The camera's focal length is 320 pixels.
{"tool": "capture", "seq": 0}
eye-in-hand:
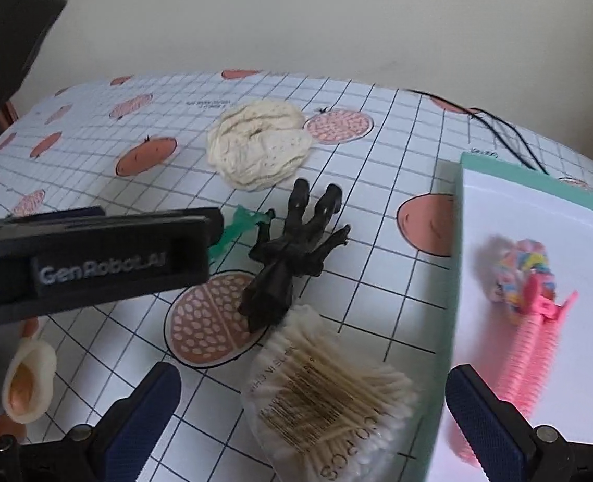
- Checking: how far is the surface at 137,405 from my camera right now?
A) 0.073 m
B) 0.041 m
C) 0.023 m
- A) 0.073 m
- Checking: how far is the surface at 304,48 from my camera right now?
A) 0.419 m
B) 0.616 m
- A) 0.419 m
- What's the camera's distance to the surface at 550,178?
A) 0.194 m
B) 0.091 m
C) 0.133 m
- A) 0.194 m
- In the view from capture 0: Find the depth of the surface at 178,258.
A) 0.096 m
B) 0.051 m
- A) 0.096 m
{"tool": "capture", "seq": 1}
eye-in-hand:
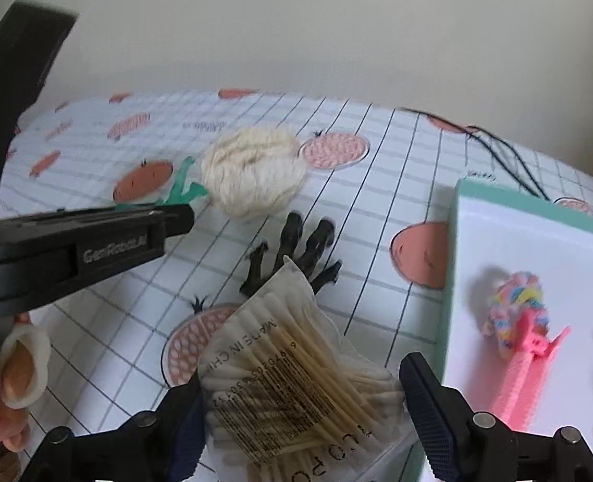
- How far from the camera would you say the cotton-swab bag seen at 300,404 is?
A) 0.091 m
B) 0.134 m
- A) 0.091 m
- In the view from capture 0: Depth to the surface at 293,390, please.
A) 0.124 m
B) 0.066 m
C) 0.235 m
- A) 0.124 m
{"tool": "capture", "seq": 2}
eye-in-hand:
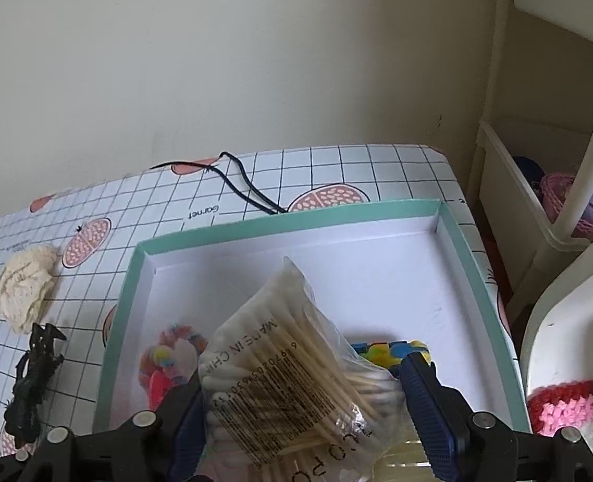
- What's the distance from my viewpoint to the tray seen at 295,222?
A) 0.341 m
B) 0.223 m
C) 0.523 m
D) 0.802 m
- B) 0.223 m
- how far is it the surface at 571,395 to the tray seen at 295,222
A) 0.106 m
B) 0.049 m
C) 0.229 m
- C) 0.229 m
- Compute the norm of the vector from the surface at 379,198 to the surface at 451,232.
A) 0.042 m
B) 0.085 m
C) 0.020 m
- B) 0.085 m
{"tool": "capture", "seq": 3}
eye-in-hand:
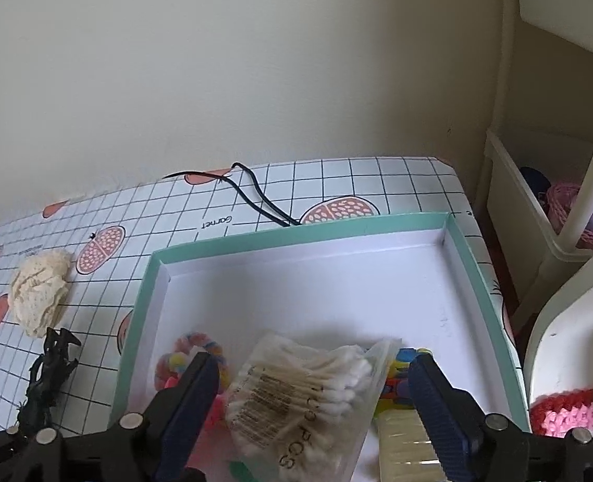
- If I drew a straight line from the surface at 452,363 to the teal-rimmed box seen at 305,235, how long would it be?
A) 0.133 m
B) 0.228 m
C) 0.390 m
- A) 0.133 m
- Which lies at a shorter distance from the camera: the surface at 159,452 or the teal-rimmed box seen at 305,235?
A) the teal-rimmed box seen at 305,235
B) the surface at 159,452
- B) the surface at 159,452
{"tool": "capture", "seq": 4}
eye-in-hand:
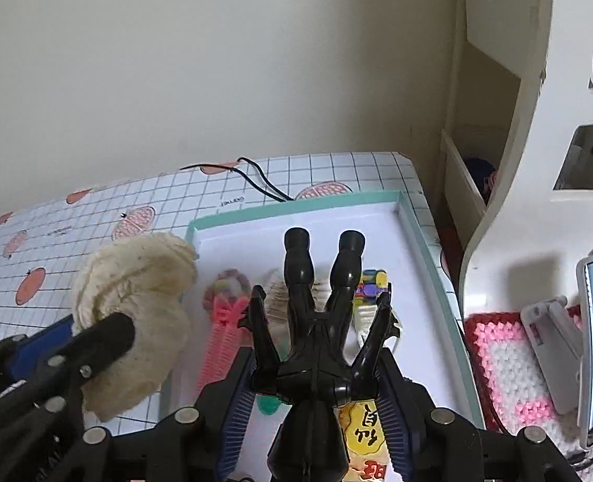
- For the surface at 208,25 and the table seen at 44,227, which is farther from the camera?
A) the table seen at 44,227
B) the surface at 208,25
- A) the table seen at 44,227
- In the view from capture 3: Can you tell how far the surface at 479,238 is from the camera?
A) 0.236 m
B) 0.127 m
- A) 0.236 m
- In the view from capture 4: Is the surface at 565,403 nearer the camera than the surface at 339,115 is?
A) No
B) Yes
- B) Yes
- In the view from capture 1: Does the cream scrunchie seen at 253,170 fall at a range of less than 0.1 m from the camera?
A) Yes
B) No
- B) No
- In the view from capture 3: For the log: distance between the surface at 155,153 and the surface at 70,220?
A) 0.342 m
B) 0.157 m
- B) 0.157 m
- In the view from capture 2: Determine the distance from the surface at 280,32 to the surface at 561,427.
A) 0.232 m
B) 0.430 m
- B) 0.430 m
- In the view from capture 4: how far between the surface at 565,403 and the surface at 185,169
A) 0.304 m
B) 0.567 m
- B) 0.567 m
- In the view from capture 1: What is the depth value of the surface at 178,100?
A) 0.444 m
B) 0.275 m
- A) 0.444 m
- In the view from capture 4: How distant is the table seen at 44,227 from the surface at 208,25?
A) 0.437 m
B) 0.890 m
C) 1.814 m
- A) 0.437 m
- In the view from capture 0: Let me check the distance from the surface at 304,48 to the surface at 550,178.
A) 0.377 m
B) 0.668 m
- A) 0.377 m
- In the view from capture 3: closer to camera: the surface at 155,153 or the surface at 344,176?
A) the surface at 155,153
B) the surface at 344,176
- B) the surface at 344,176
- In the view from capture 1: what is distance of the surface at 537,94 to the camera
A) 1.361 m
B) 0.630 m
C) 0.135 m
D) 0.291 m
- D) 0.291 m
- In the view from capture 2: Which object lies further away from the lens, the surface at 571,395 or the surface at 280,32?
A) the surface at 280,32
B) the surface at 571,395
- A) the surface at 280,32
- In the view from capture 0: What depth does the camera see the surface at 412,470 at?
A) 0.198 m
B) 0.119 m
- B) 0.119 m
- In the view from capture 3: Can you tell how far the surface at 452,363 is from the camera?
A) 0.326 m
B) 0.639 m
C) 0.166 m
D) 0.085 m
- C) 0.166 m
